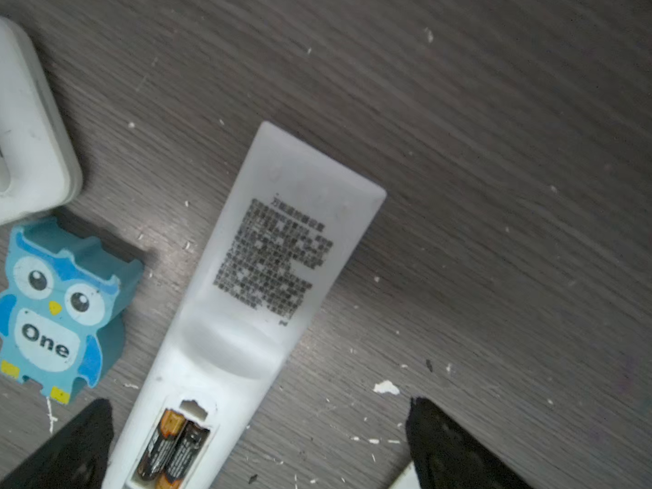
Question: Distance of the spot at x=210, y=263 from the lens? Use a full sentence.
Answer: The photo places the spot at x=210, y=263 at a depth of 10.8 cm.

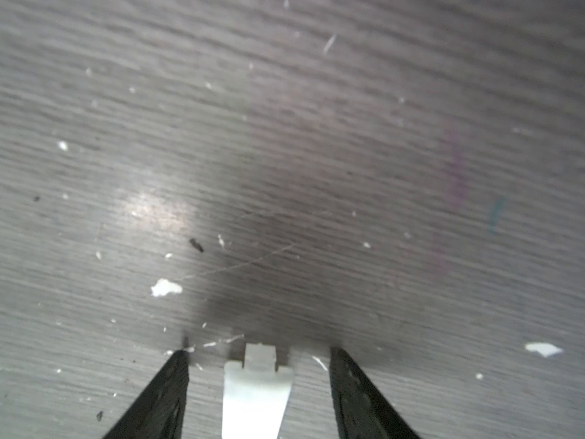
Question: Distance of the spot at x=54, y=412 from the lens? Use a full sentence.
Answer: The photo places the spot at x=54, y=412 at a depth of 10.2 cm.

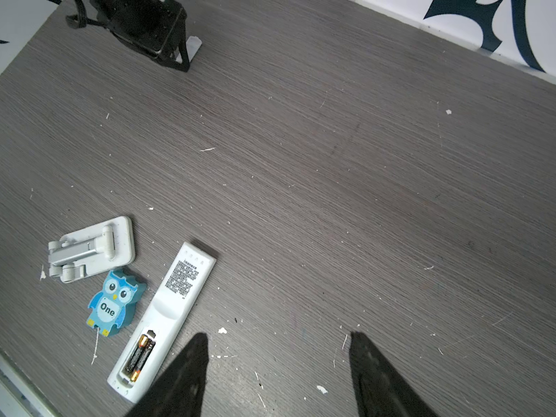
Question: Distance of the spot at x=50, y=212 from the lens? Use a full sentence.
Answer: The photo places the spot at x=50, y=212 at a depth of 36.6 cm.

